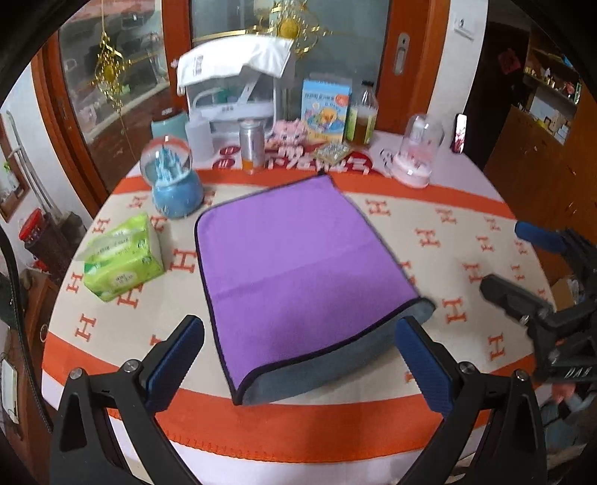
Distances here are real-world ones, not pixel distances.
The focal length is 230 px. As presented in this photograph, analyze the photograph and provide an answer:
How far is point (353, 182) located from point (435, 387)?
459mm

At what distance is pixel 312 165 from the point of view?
50.8 cm

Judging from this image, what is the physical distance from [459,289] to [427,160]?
306mm

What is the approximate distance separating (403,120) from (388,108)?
2.86 inches

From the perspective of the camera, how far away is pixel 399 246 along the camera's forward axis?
370mm

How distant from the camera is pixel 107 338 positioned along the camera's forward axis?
242mm

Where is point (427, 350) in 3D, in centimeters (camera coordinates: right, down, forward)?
(5.4, 4.0, 7.7)

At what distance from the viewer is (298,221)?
1.268ft

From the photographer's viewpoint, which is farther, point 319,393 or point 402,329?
point 319,393

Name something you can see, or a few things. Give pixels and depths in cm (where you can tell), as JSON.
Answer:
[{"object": "glass dome", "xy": [418, 149]}, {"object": "can", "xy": [252, 144], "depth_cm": 42.5}, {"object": "purple towel", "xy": [294, 268], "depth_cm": 33.2}, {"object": "blue snow globe", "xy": [173, 178], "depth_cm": 34.1}, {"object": "green tissue pack", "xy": [119, 257], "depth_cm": 26.0}, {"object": "white appliance", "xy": [238, 78], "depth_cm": 44.5}]

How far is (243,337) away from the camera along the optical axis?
268mm

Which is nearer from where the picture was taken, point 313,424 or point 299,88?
point 313,424

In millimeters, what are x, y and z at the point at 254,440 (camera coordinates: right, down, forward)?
(-49, 214, 193)

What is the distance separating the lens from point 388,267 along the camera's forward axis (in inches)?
13.38

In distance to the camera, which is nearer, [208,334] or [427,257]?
[208,334]

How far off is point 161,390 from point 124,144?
137.7 centimetres

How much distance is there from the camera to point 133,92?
1075 mm

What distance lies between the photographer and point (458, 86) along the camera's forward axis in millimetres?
483
